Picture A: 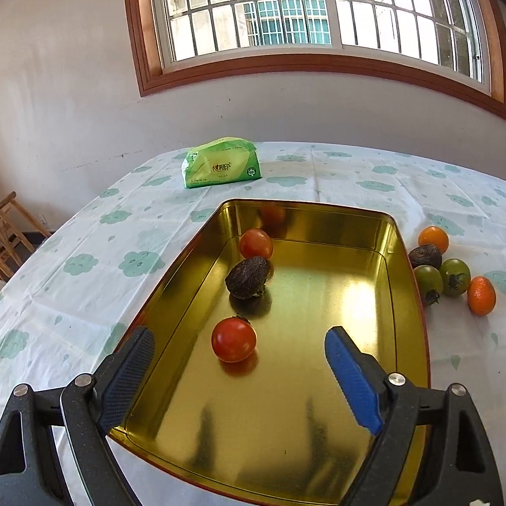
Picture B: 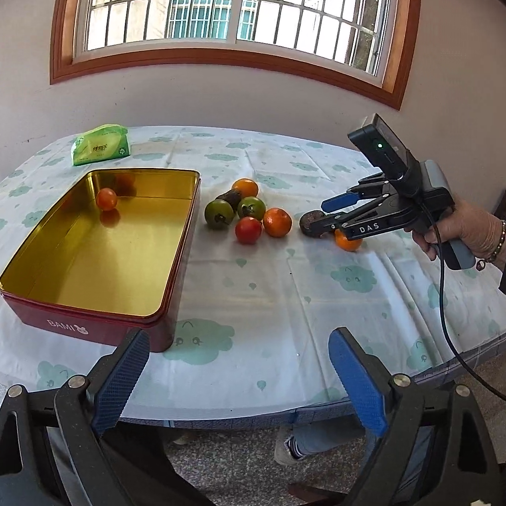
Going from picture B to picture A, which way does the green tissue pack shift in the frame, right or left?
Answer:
right
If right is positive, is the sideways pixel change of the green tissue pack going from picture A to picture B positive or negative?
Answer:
negative
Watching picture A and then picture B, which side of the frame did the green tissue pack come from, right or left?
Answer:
right
